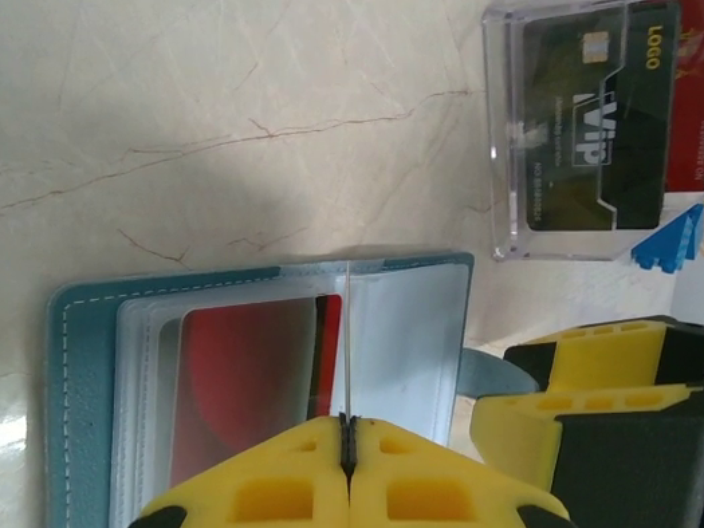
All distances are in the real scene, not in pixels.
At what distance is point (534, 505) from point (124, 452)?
0.287 feet

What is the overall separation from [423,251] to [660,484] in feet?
0.33

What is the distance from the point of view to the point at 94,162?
0.10m

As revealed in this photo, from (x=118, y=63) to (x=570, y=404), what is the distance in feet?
0.48

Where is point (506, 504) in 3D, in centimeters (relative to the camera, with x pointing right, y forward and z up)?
(1.8, 6.3, -2.9)

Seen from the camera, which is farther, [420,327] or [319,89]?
[420,327]

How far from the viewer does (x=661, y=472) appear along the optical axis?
131 mm

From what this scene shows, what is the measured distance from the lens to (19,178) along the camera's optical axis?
0.10m

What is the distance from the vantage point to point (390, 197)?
17.7 centimetres

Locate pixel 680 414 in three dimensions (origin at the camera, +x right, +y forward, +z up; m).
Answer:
(0.081, 0.130, -0.037)

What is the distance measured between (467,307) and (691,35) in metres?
0.15

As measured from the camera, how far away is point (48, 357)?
0.10 meters

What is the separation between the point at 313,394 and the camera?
15.1 centimetres

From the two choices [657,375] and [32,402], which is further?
[657,375]

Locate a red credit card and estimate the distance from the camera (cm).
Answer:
(240, 383), 13.1 cm

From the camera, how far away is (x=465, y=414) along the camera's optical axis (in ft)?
0.82

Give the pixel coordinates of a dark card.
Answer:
(596, 115)

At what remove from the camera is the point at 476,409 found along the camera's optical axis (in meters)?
0.18

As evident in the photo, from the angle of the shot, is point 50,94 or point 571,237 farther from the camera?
point 571,237
